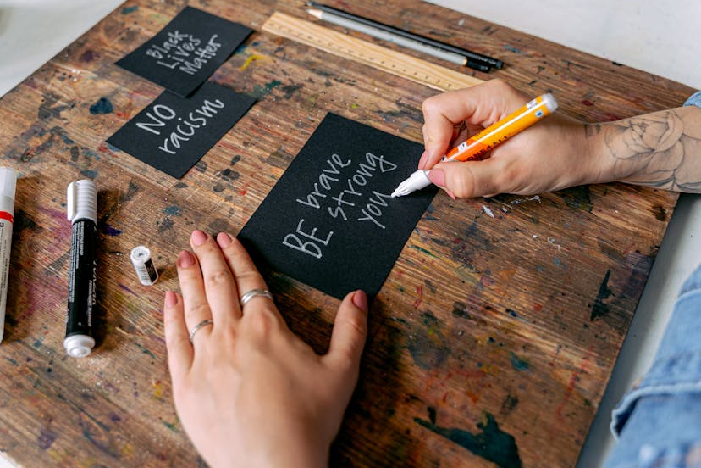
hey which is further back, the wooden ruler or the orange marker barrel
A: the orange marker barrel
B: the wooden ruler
B
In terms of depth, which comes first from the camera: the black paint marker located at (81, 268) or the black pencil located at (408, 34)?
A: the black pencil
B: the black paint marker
B
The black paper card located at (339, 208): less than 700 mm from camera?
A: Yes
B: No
A
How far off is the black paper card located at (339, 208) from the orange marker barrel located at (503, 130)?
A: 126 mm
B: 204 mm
A
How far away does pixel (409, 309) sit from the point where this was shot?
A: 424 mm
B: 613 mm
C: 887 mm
A
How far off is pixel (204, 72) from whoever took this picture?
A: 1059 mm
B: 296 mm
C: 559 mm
C
